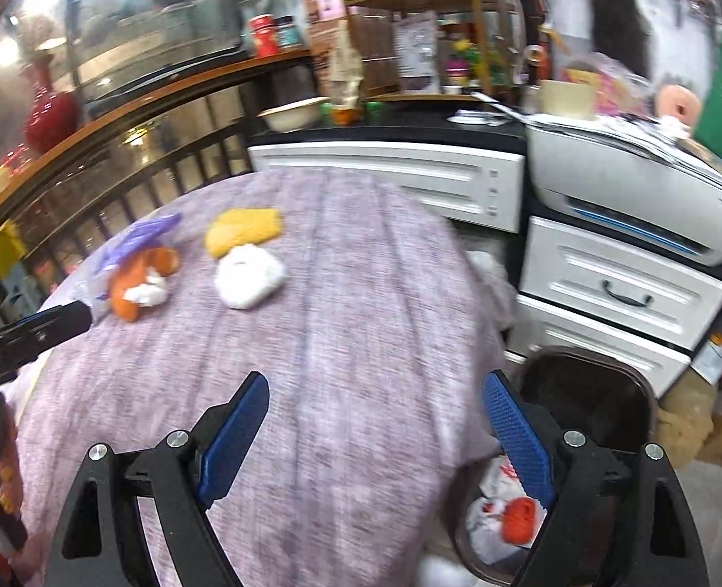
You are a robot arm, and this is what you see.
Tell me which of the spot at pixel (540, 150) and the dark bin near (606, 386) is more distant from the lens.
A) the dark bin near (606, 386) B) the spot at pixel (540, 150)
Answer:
B
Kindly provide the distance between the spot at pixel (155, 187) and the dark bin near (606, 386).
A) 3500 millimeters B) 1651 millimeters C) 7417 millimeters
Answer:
B
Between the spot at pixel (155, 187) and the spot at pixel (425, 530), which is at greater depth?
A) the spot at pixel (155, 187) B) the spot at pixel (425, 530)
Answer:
A
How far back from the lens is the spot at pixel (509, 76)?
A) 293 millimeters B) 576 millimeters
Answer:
B
